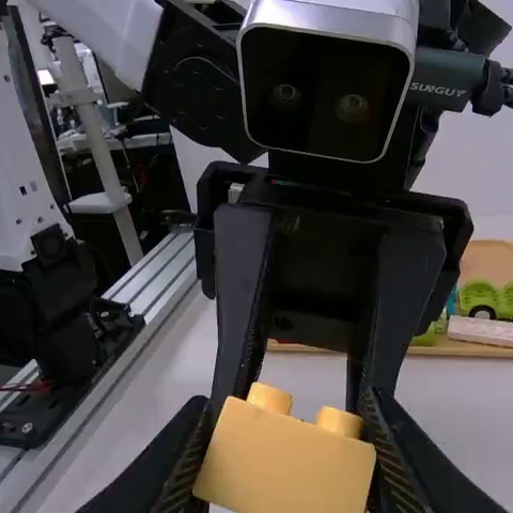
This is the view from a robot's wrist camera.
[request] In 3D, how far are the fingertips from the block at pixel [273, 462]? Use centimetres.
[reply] About 1.7 centimetres
